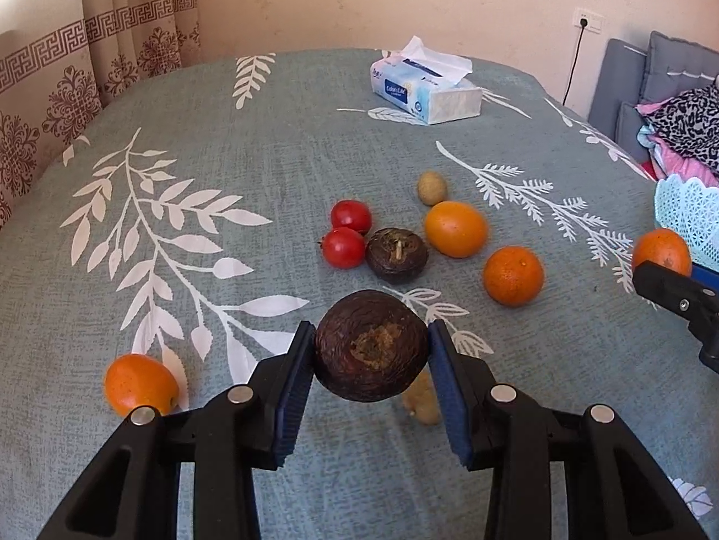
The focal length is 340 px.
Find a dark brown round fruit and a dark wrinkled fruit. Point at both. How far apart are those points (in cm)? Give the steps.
Dark brown round fruit: pixel (395, 253), depth: about 20.5 cm
Dark wrinkled fruit: pixel (370, 342), depth: about 10.5 cm
Difference across the image: about 2.9 cm
Depth difference = 20.5 - 10.5 = 10.0 cm
Distance = sqrt(difference across the image^2 + depth difference^2) = sqrt(2.9^2 + 10.0^2) = 10.4 cm
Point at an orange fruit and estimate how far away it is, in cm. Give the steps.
Position in the image: (456, 228)
Edges: (430, 209), (481, 248)
Size in the image = sqrt((481 - 430)^2 + (248 - 209)^2) = 64 px
Real size: about 4.3 cm
Depth = focal length * real size / size in the image = 340 * 4.3 / 64 = 22.8 cm
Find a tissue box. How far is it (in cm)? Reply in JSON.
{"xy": [416, 89], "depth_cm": 35.7}
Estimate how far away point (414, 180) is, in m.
0.297
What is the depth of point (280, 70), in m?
0.449
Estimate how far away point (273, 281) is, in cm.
21.0
